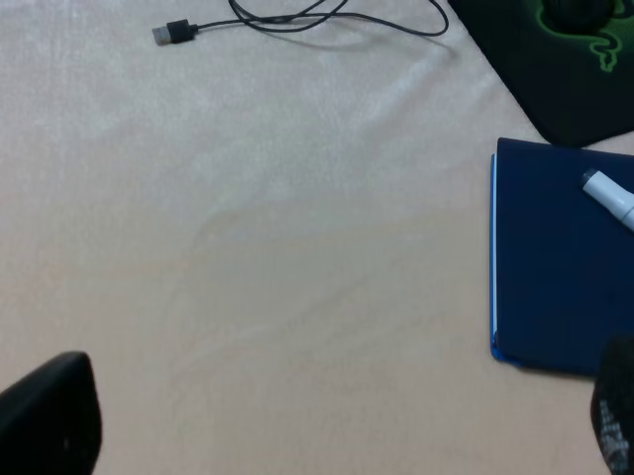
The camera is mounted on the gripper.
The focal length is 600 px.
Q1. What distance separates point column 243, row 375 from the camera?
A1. That's 35.1 centimeters.

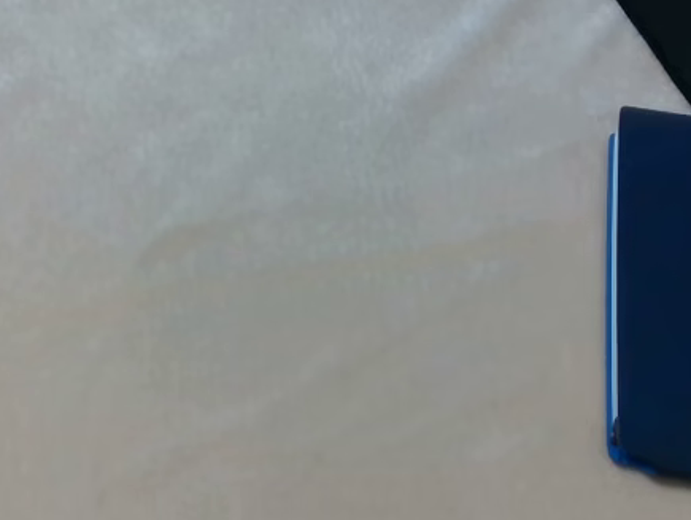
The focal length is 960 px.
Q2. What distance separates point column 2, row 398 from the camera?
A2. That's 36.7 centimeters.

